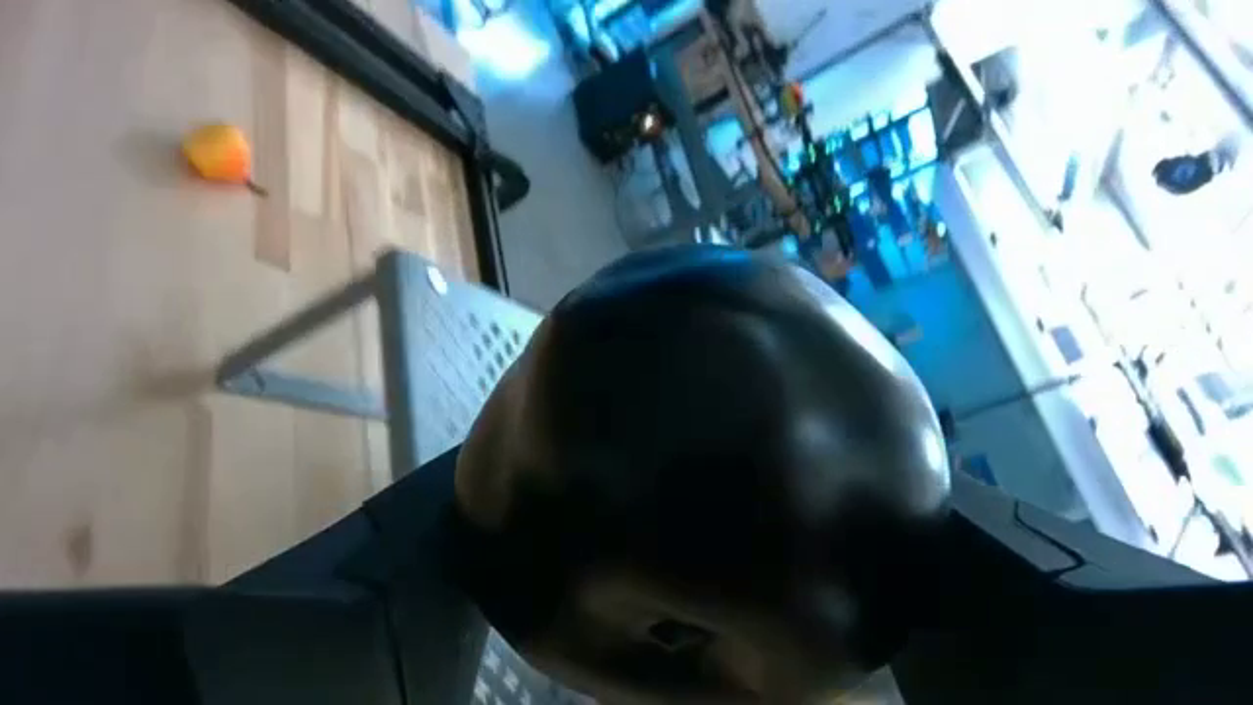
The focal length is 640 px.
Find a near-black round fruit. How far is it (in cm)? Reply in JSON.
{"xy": [705, 461], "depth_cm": 7.0}
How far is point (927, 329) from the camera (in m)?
3.961
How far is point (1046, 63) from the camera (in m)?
3.740
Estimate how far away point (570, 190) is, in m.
3.027
